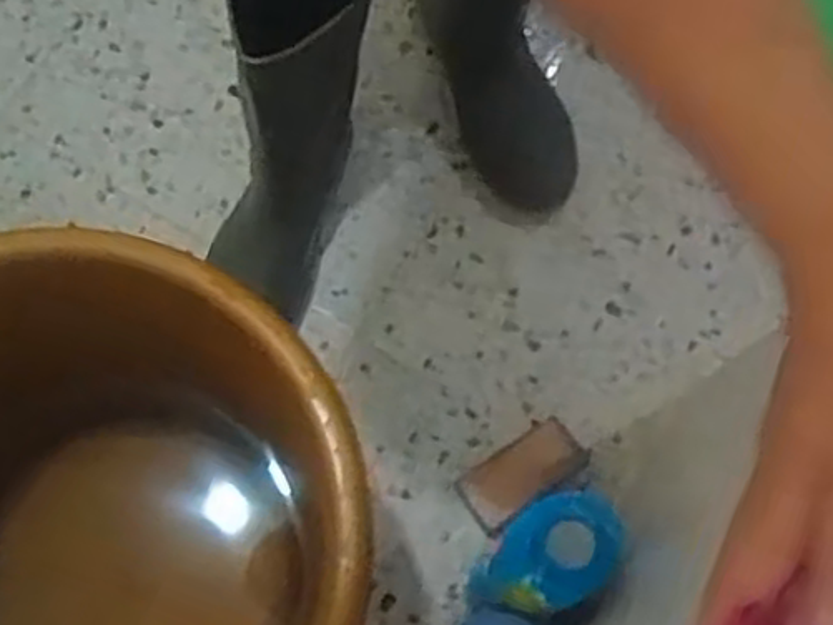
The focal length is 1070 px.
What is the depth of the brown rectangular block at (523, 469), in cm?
88.9
